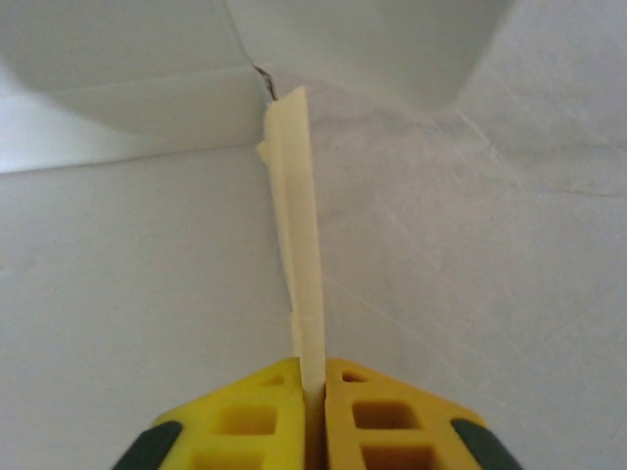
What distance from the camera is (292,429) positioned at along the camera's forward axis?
0.062 m

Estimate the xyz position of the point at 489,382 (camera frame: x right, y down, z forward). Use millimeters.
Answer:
(54, 43, 113)

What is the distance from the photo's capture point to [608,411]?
0.111 m

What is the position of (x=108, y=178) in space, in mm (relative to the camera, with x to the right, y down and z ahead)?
(-62, -18, 118)

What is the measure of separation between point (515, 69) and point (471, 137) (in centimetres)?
2.2

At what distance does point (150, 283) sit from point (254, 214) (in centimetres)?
3.9

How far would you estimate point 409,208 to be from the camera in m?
0.112

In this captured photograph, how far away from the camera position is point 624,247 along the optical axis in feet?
0.356

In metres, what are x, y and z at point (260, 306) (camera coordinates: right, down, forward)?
(-0.015, 0.022, 0.117)

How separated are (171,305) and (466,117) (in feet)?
0.342

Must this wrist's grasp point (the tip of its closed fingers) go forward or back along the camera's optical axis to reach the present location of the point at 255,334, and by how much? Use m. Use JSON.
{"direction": "forward", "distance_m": 0.025}

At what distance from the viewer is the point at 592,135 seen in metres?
0.107

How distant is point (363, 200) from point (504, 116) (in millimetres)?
46

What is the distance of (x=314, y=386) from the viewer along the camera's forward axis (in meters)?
0.077

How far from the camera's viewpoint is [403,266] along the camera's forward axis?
0.113m

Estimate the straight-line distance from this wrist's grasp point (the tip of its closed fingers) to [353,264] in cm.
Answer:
3.6

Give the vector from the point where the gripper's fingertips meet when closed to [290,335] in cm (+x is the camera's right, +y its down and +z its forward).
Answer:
(-0.7, -0.5, 2.5)

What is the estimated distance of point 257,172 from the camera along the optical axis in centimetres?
11.4

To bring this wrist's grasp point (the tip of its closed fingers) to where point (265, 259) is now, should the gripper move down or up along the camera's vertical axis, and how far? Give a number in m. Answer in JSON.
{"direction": "up", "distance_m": 0.028}

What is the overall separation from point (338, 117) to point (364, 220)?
0.031 m

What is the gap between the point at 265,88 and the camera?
0.370 feet

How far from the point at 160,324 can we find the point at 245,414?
0.195 ft
